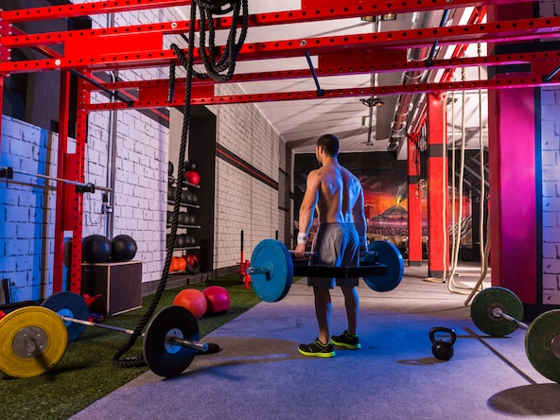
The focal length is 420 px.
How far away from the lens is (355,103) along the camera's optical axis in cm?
1025

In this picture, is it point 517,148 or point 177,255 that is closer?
point 517,148

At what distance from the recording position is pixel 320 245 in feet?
9.27

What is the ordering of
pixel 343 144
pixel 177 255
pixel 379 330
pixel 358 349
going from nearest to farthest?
pixel 358 349
pixel 379 330
pixel 177 255
pixel 343 144

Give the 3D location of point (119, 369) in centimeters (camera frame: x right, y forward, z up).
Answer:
(-93, 241, -92)

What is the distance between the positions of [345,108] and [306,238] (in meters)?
8.40

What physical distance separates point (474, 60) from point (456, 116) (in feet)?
30.7

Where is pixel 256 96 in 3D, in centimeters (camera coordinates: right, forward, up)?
(-19, 346, 95)

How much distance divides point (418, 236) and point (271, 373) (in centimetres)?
987

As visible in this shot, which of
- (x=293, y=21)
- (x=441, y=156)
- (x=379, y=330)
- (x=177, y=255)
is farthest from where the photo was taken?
(x=441, y=156)

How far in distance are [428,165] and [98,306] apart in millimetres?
6867

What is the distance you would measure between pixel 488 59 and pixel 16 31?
11.9ft

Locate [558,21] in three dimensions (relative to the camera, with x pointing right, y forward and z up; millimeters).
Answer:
(1477, 2228, 1001)

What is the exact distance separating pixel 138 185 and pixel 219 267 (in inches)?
129

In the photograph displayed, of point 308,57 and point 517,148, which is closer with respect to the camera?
point 308,57

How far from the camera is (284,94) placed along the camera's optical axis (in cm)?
346

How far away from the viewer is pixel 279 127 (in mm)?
12625

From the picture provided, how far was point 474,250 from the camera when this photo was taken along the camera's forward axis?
1507cm

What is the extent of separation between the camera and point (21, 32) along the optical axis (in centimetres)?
334

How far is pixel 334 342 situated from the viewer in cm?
300

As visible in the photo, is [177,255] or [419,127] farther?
[419,127]

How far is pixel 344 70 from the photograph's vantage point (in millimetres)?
2956

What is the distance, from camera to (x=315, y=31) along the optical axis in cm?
673
